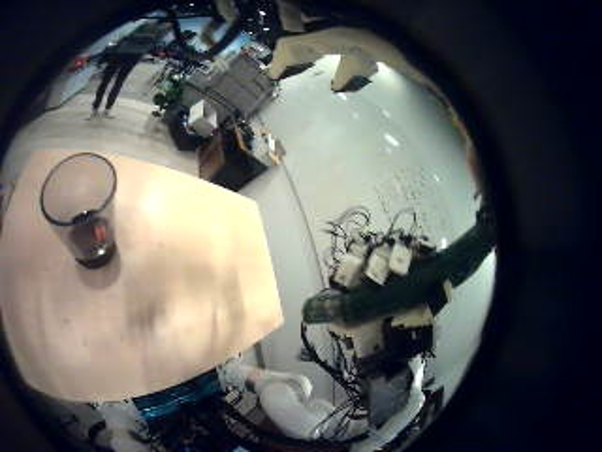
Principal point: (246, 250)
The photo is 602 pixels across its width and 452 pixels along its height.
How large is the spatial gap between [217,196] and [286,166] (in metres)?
0.996

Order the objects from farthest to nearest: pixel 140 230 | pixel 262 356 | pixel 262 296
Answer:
pixel 262 356
pixel 262 296
pixel 140 230

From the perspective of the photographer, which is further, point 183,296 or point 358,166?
point 358,166

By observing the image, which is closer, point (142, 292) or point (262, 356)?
point (142, 292)

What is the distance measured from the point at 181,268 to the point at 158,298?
11.8 centimetres

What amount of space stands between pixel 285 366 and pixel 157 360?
4.605 ft

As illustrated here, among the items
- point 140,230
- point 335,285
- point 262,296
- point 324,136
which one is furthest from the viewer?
point 324,136

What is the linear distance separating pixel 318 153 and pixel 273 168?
49.5 cm

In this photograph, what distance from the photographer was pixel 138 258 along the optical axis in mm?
336

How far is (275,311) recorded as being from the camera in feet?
2.362

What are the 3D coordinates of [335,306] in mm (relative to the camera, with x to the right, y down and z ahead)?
(96, 60, 128)

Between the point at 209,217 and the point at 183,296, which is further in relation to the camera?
the point at 209,217

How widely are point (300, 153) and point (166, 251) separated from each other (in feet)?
4.704

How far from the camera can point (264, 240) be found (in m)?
0.845

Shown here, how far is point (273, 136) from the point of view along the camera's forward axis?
53.07 inches

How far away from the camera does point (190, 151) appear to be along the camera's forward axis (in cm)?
161.4

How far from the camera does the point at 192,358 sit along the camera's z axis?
350mm

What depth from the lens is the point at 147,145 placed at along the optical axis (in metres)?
1.130

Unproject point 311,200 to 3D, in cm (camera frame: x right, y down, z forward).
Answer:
(56.0, -42.4, 109.5)

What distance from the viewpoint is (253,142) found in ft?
4.084

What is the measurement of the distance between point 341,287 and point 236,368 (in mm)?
525

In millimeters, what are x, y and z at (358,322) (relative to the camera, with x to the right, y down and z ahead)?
(112, 73, 106)

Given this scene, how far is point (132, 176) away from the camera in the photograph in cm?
36.5
